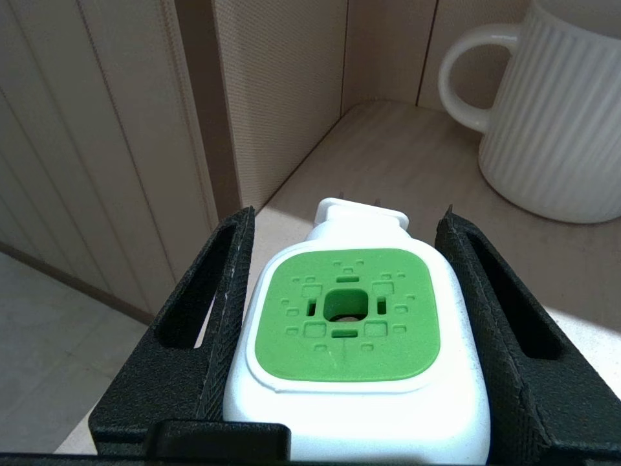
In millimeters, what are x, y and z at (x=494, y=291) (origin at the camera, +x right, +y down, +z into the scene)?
(46, 14, 103)

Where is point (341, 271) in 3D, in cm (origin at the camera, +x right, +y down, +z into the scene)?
(0.7, 0.9, 9.7)

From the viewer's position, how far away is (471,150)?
0.28m

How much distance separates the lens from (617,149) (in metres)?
0.20

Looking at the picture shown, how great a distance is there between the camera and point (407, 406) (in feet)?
0.24

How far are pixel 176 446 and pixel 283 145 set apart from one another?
7.74 inches

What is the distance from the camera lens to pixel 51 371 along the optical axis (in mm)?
966

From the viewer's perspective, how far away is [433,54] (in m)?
0.29

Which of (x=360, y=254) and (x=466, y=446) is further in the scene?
(x=360, y=254)

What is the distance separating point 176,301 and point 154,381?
0.89 inches

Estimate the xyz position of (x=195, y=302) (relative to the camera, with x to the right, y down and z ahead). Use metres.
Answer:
(-0.028, 0.017, 0.101)

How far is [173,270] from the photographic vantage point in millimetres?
814

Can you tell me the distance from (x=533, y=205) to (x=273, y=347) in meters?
0.20

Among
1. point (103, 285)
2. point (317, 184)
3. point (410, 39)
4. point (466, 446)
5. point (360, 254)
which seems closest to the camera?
point (466, 446)

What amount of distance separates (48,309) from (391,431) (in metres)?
1.24

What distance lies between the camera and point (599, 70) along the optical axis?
7.06 inches

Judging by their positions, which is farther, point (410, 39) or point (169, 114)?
point (169, 114)

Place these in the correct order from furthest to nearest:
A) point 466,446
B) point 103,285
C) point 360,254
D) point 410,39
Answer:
point 103,285 → point 410,39 → point 360,254 → point 466,446

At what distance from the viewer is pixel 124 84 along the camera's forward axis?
1.741 ft

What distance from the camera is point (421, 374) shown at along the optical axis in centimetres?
7.6

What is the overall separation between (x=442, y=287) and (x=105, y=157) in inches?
26.78

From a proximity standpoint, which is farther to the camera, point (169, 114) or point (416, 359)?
point (169, 114)

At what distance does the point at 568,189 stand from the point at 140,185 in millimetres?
608
